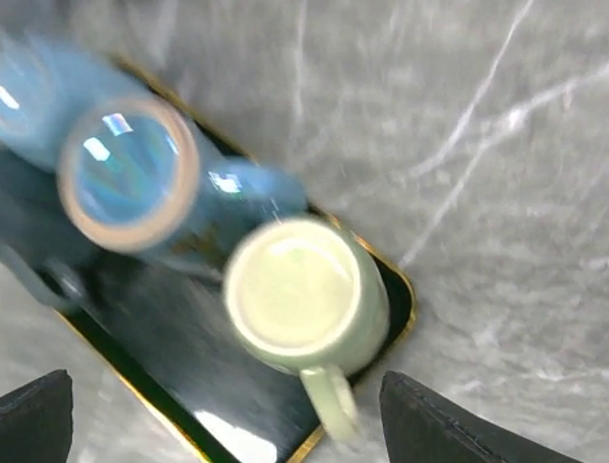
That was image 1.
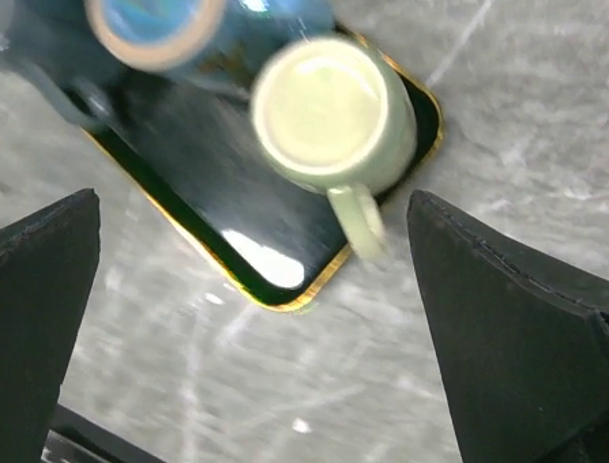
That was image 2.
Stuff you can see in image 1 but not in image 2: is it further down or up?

Up.

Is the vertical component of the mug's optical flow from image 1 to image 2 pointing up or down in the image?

Up.

